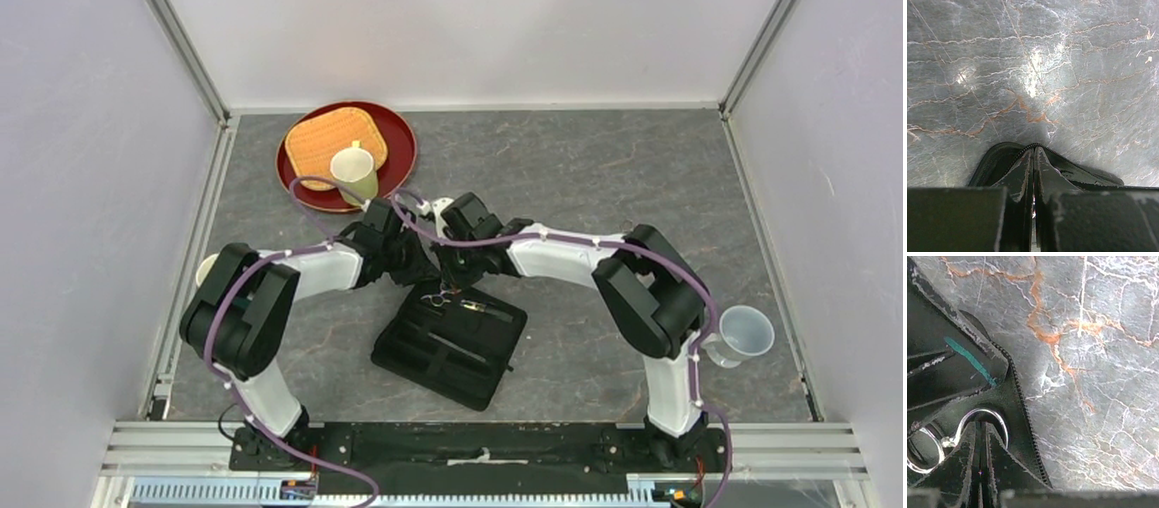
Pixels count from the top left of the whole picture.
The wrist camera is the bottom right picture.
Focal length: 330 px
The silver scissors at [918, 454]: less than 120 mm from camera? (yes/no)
No.

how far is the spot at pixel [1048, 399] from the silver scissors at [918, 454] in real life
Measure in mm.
70 mm.

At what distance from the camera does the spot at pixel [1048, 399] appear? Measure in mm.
150 mm.

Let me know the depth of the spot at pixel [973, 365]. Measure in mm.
115 mm.

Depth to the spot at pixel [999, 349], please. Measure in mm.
143 mm.

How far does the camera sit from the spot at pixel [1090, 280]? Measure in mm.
135 mm.

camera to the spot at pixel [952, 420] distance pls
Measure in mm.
150 mm.

